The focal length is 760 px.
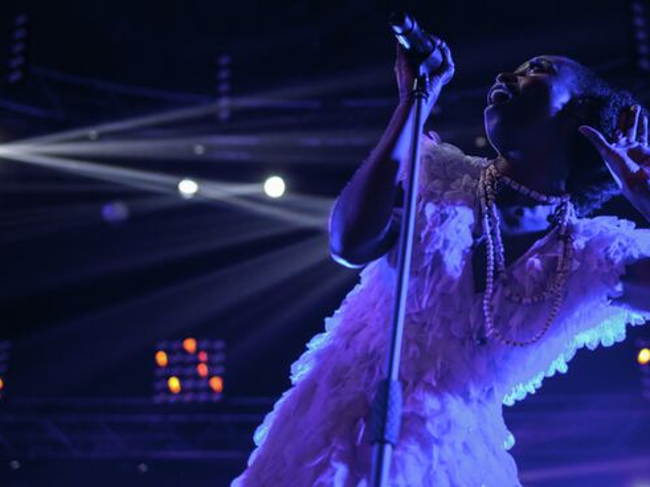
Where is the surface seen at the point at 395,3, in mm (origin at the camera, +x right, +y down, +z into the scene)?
(613, -2098, 6599)

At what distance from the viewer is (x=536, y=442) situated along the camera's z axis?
7435mm

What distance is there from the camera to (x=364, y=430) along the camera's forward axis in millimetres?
1325

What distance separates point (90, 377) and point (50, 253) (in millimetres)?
1370

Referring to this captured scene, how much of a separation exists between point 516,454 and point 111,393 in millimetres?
4049

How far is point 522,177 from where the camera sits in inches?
63.6

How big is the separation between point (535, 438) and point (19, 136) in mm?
5556

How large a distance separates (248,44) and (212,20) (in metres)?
0.39

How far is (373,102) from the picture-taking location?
679 centimetres

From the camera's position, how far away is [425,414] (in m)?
1.36

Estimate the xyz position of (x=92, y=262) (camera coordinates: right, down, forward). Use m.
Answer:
(-2.41, 0.20, 7.99)

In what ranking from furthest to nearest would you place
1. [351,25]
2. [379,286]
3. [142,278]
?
1. [142,278]
2. [351,25]
3. [379,286]

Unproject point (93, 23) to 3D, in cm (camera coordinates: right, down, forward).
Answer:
(-203, -194, 677)

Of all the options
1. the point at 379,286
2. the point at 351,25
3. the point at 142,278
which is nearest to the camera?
the point at 379,286

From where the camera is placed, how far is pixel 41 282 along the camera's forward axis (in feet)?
26.3

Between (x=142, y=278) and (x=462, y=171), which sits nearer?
(x=462, y=171)

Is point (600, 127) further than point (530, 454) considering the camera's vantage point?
No

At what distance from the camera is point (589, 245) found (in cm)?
158

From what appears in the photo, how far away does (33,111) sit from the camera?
22.2ft

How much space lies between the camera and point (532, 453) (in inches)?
295

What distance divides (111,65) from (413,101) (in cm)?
641

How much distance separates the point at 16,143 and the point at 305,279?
2977mm
